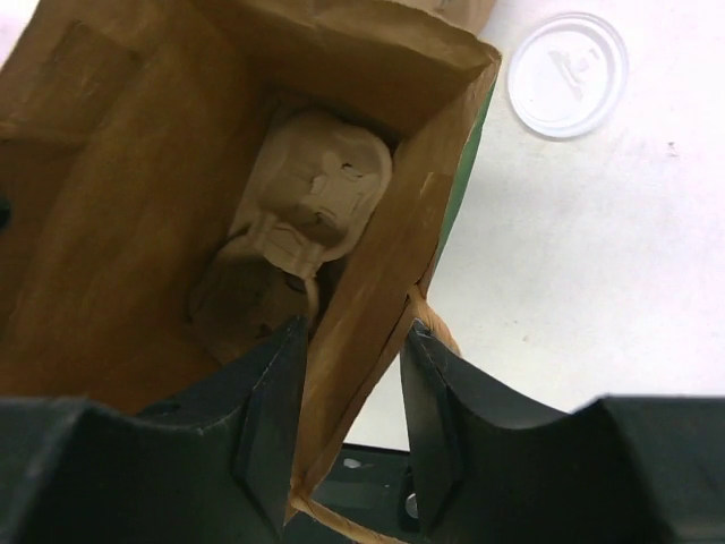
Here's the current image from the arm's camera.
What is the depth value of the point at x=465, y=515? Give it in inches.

2.7 in.

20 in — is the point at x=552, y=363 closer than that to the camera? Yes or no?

Yes.

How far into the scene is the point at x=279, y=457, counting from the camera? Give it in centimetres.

10.0 cm.

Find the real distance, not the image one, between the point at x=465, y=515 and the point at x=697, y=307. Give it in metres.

0.447 m.

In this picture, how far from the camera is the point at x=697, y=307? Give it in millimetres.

406 mm.

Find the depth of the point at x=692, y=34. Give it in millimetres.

358 mm.

